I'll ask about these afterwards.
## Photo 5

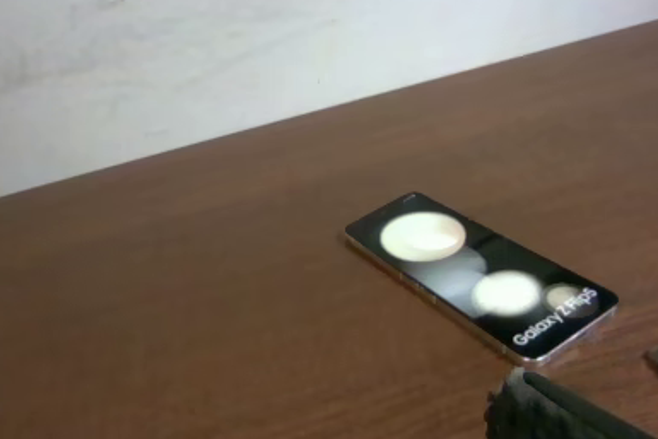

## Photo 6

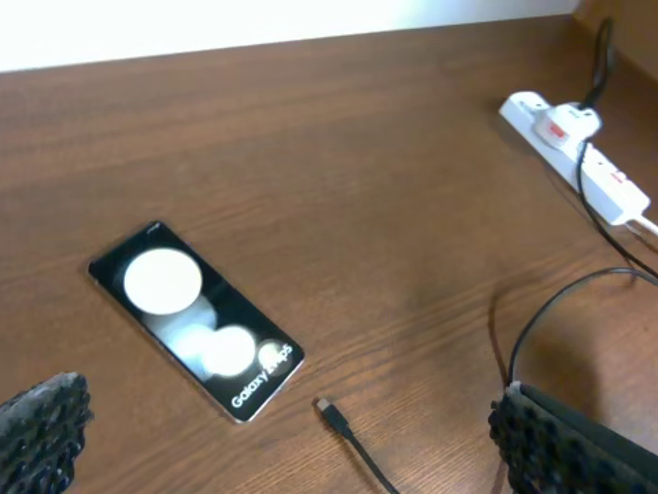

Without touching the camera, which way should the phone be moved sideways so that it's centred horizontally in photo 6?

Right.

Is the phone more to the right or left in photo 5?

Right.

